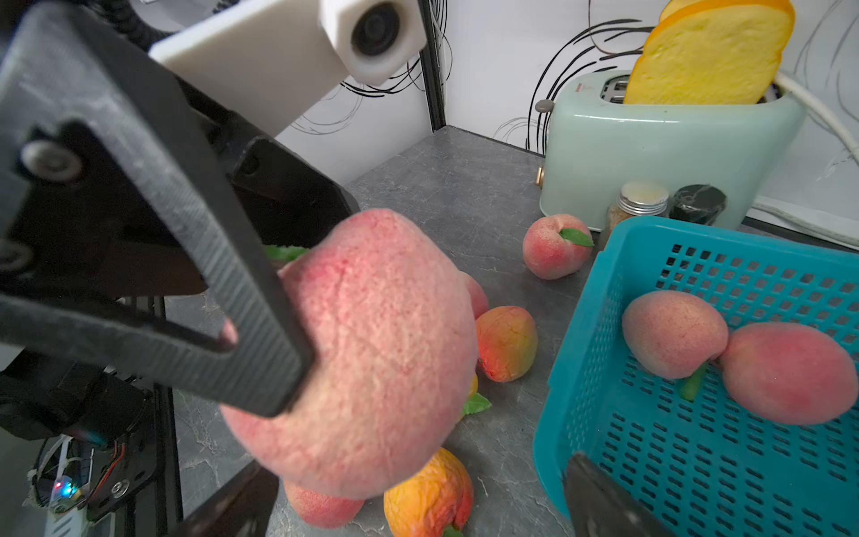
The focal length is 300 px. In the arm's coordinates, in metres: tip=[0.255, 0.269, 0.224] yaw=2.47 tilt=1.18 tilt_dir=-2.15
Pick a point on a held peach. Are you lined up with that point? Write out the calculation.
Held peach: at (372, 352)
Where the gripper would land if lowered vertically: (422, 438)
Offset right in the picture ≈ -0.001 m
Offset up in the picture ≈ 0.004 m
Picture right, in the arm's axes = (cos(yaw), sin(yaw)) = (cos(2.47), sin(2.47)) = (-0.783, 0.622)
Picture up, in the arm's axes = (-sin(yaw), cos(yaw)) = (-0.622, -0.783)
Move = offset right × picture right + offset up × picture up = -0.001 × (-0.783, 0.622) + 0.004 × (-0.622, -0.783) = (-0.002, -0.004) m
New position = tip + move = (0.255, 0.269) + (-0.002, -0.004) = (0.253, 0.265) m
Length of the move = √((-0.002)² + (-0.004)²) = 0.004 m
Lined up (within 0.02 m)? 0.004 < 0.02, so yes
